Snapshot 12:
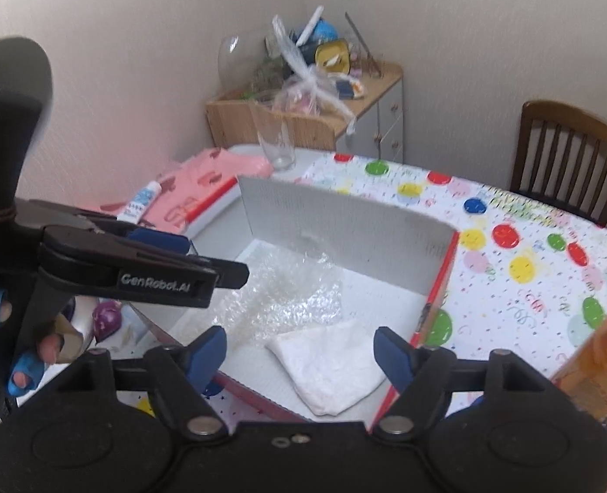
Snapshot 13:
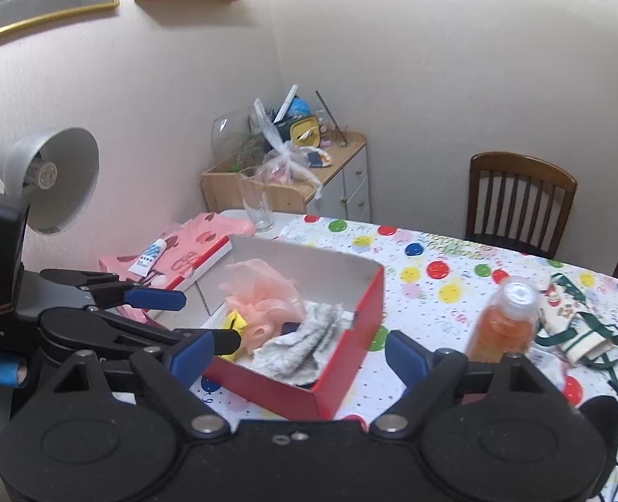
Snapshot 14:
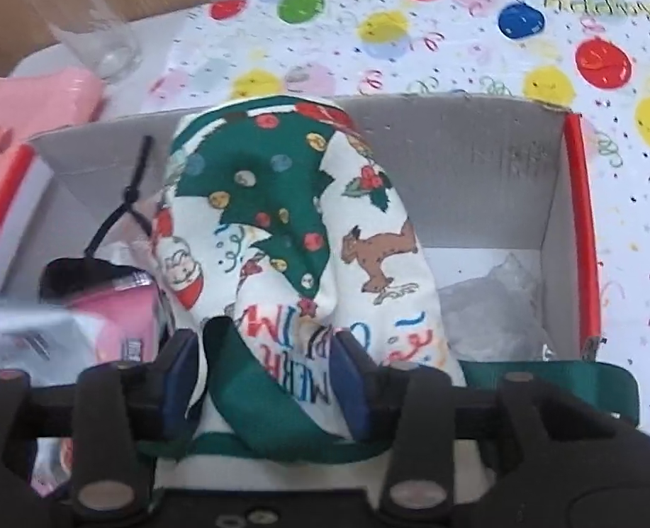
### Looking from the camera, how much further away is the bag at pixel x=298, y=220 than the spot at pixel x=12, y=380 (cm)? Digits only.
8.2

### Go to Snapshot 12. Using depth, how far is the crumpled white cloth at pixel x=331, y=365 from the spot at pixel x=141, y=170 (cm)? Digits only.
59.2

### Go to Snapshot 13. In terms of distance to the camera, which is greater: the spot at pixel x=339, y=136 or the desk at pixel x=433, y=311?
spot at pixel x=339, y=136

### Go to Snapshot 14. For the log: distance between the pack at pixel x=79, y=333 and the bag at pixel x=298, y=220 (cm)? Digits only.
10.3

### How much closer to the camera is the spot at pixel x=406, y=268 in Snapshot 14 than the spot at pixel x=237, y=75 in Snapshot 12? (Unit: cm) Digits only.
55.4

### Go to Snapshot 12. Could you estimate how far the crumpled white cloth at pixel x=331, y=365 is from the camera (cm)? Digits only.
30.0

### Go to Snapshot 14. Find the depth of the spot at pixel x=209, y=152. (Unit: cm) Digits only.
16.5

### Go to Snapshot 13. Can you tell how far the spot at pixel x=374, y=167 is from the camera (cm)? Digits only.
128.1

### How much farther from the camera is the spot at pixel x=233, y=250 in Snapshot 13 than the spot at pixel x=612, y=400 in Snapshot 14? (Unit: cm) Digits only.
40.1

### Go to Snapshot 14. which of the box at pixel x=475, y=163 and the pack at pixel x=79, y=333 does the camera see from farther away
box

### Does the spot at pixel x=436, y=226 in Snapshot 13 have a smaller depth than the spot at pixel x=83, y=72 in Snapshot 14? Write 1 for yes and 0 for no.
0

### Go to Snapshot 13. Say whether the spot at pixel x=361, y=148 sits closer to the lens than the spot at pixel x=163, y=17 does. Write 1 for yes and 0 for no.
0

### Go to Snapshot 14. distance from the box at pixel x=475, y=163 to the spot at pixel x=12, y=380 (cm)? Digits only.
20.1

